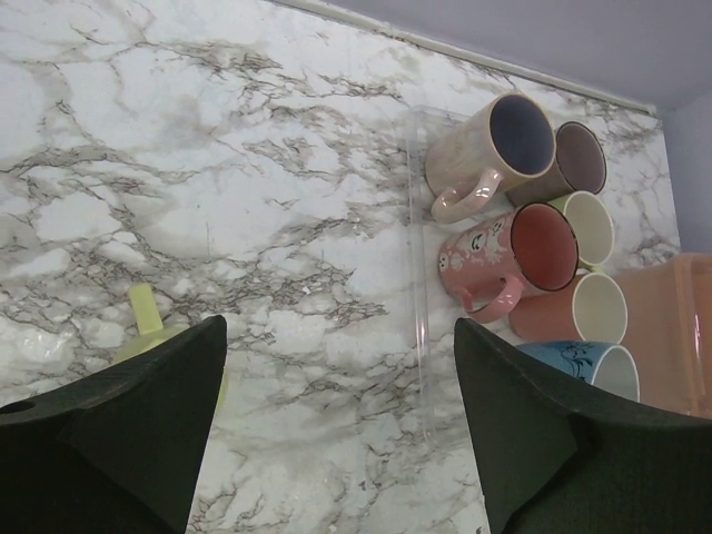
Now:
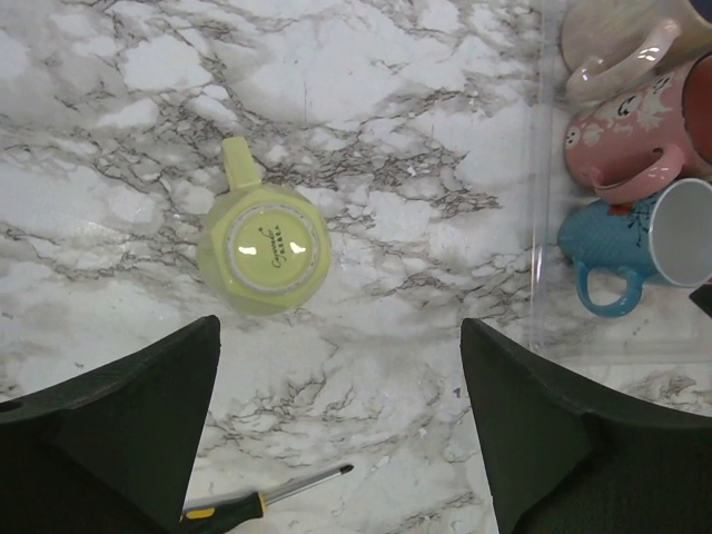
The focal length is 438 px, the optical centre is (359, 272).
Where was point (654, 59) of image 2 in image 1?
[488, 196]
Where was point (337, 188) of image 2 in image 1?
[240, 311]
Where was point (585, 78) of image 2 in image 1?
[445, 205]
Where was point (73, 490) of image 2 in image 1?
on the gripper
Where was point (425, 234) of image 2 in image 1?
[322, 343]
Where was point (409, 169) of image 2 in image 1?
[304, 289]
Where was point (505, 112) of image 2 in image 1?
[385, 233]
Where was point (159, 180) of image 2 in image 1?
[69, 320]
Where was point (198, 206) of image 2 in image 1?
[108, 340]
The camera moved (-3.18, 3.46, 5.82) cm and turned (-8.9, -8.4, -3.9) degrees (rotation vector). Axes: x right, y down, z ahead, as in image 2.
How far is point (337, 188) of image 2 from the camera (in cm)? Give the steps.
Same point in image 1: (240, 311)
Lens distortion: small
Corrected for the turn = (240, 311) rotated by (8.9, 8.4, 3.9) degrees = (307, 237)
Shift in y = 237 − 188 = 49 px
Pixels from centre = 237 − 272 = -35 px
Depth = (focal length × move down − pixels from centre × move ahead) ÷ shift = (438 × 3.46 − (-35) × 5.82) ÷ 49 = (1515.48 − (-203.7)) ÷ 49 = 1719.18 ÷ 49 = 35.1 cm
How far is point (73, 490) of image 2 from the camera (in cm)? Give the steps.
Same point in image 1: it moves with the camera, so can't triangulate
Estimated depth ≈ 7.3 cm
